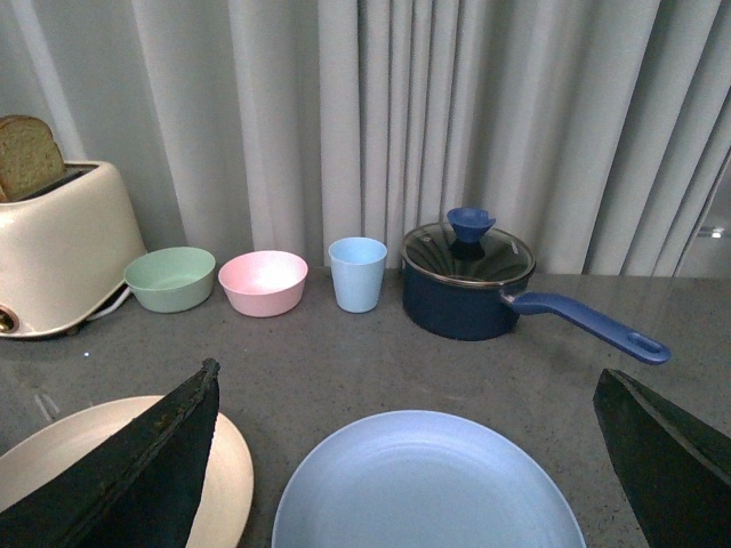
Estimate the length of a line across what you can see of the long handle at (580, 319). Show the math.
Physical span ≈ 16.6 cm
Opposite edges: (516, 294), (671, 355)
Span in the image = √((671 - 516)² + (355 - 294)²) = 167 px
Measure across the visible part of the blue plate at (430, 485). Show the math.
Physical span ≈ 20.8 cm
Opposite edges: (290, 478), (551, 478)
Span in the image = 551 - 290 = 261 px
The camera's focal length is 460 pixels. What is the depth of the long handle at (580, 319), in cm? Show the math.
Depth = focal length × physical span / span in the image = 460 × 16.6 / 167 = 45.7 cm
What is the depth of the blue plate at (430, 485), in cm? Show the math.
Depth = focal length × physical span / span in the image = 460 × 20.8 / 261 = 36.7 cm
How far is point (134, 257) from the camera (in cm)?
65.6
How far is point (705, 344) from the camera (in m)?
0.56
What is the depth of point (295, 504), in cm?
34.5
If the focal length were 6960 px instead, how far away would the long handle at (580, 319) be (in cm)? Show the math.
Depth = focal length × physical span / span in the image = 6960 × 16.6 / 167 = 691.8 cm
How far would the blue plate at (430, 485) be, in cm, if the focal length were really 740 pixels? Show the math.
Depth = focal length × physical span / span in the image = 740 × 20.8 / 261 = 59.0 cm
